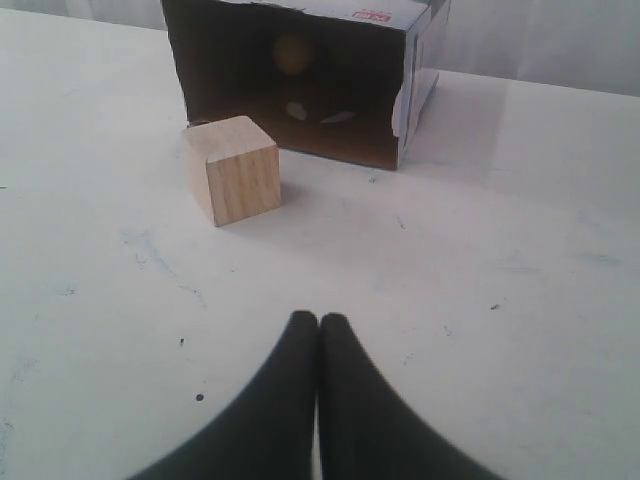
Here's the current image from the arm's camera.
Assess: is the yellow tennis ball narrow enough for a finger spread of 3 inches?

Yes

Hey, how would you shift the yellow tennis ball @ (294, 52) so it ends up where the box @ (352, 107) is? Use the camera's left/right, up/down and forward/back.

2.1 inches to the right; 1.9 inches down; 0.3 inches forward

